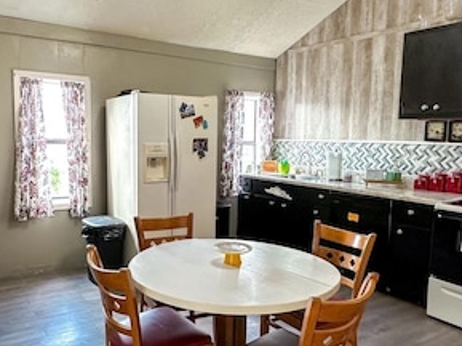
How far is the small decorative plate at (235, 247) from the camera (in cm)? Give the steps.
Edges: (215, 246), (251, 247)
Actual size ≈ 21.0 cm
Apparent size = √((251 - 215)² + (247 - 246)²) = 36 px
Focal length ≈ 430 px
Depth = focal length · actual size / apparent size = 430 · 21.0 / 36 = 250.8 cm
